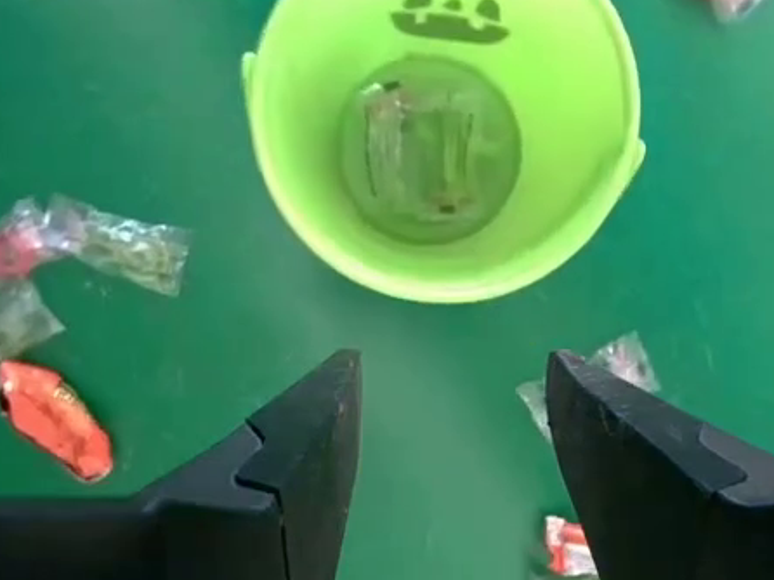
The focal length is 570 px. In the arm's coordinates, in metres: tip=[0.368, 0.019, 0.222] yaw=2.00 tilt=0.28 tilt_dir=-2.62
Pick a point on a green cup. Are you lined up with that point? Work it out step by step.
Green cup: at (443, 98)
Where the gripper would land: (443, 289)
Offset right in the image: about -0.001 m
Offset up in the image: about 0.108 m
Image right, in the arm's axes = (cos(yaw), sin(yaw)) = (cos(2.00), sin(2.00)) = (-0.416, 0.909)
Image up, in the arm's axes = (-sin(yaw), cos(yaw)) = (-0.909, -0.416)
Move = offset right * image right + offset up * image up = -0.001 * (-0.416, 0.909) + 0.108 * (-0.909, -0.416) = (-0.098, -0.046) m
Goal = tip + move = (0.368, 0.019) + (-0.098, -0.046) = (0.270, -0.027) m
Distance to move = sqrt((-0.098)^2 + (-0.046)^2) = 0.108 m
Lined up (within 0.02 m)? 0.108 >= 0.02, so no
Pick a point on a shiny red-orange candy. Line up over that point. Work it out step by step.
Shiny red-orange candy: at (45, 412)
Where the gripper would land: (443, 289)
Offset right in the image: about -0.224 m
Offset up in the image: about -0.068 m
Image right, in the arm's axes = (cos(yaw), sin(yaw)) = (cos(2.00), sin(2.00)) = (-0.416, 0.909)
Image up, in the arm's axes = (-sin(yaw), cos(yaw)) = (-0.909, -0.416)
Move = offset right * image right + offset up * image up = -0.224 * (-0.416, 0.909) + (-0.068) * (-0.909, -0.416) = (0.155, -0.175) m
Goal = tip + move = (0.368, 0.019) + (0.155, -0.175) = (0.523, -0.156) m
Distance to move = sqrt(0.155^2 + (-0.175)^2) = 0.234 m
Lined up before moving (within 0.02 m)? 0.234 >= 0.02, so no
